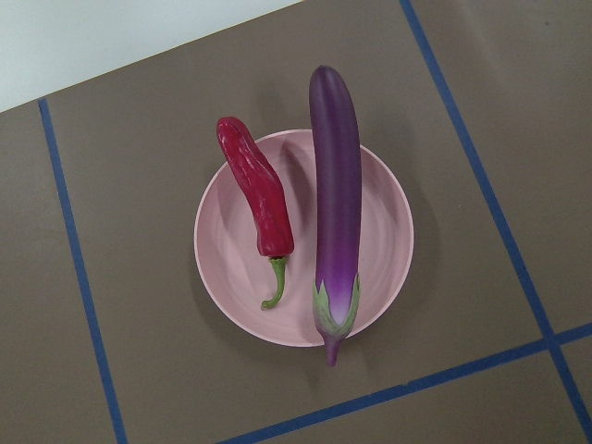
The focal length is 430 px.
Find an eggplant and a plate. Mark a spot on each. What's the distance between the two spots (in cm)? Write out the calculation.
Eggplant: pixel (336, 136), depth ≈ 36.2 cm
Plate: pixel (237, 277), depth ≈ 41.3 cm
Difference across the image ≈ 15.4 cm
Depth difference = 41.3 - 36.2 = 5.1 cm
Total distance = √(difference across the image² + depth difference²) = √(15.4² + 5.1²) = 16.2 cm
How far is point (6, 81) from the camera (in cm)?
59.7
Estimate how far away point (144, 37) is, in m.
0.584
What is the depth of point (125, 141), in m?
0.458
